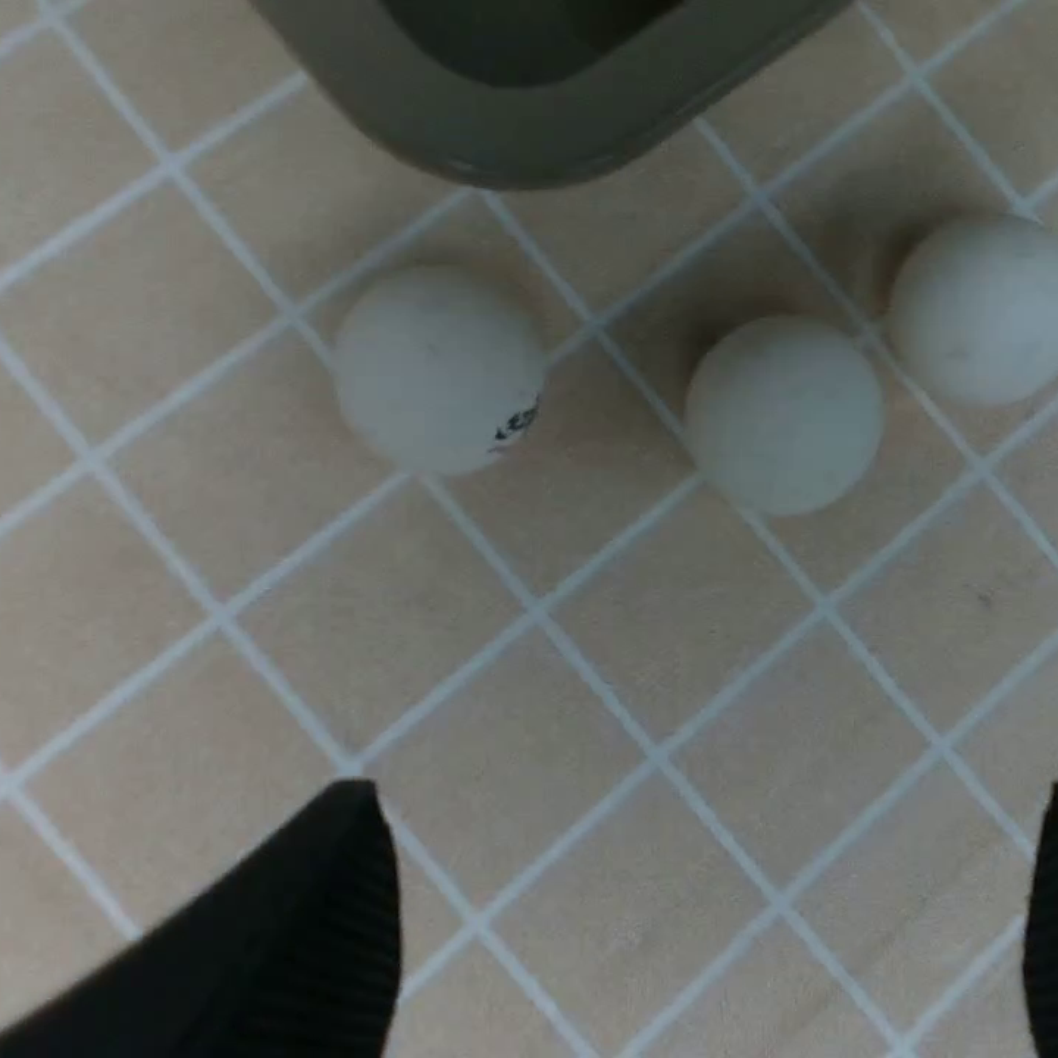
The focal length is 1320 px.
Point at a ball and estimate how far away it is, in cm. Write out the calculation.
Position in the image: (783, 406)
Edges: (714, 486), (854, 346)
Apparent size = sqrt((854 - 714)^2 + (486 - 346)^2) = 198 px
Physical size ≈ 3.9 cm
Distance from the camera = focal length * physical size / apparent size = 1320 * 3.9 / 198 = 26.0 cm
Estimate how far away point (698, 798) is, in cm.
27.7
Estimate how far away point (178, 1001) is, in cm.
8.0
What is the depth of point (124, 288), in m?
0.271
